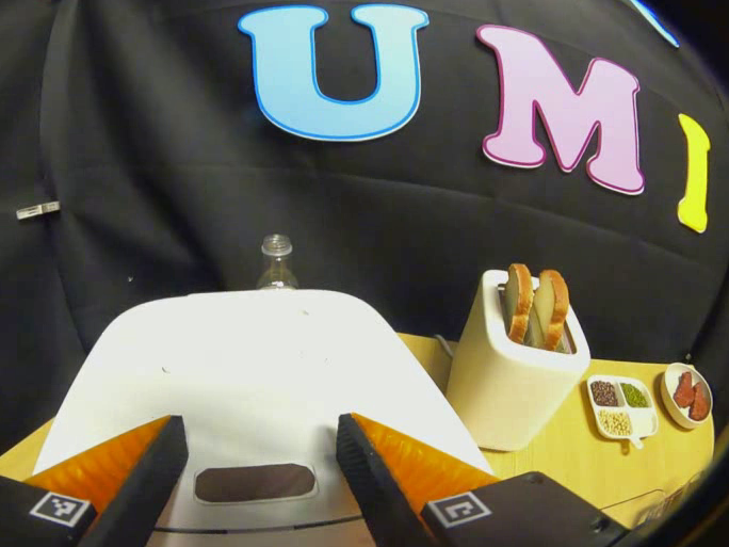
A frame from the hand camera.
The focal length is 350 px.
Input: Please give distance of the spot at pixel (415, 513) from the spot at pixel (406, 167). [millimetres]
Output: 528 millimetres
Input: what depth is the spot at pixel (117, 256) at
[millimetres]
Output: 629 millimetres
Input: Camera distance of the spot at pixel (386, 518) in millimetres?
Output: 80 millimetres
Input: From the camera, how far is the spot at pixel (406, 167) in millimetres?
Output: 528 millimetres
